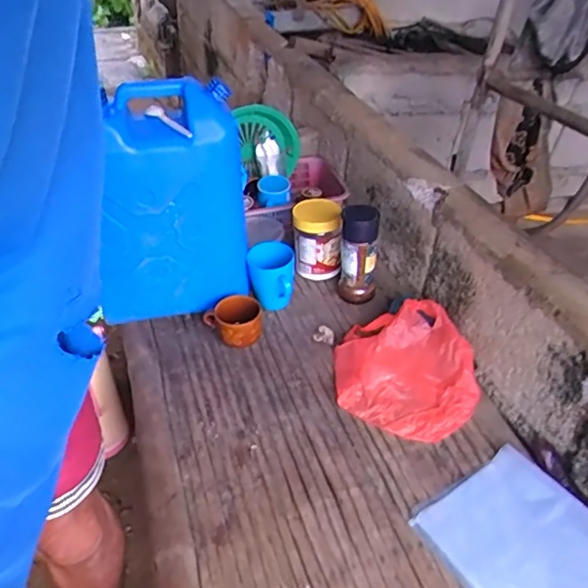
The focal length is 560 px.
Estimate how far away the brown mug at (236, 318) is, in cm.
99.7
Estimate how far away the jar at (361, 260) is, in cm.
105.0
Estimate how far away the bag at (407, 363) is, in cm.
90.4
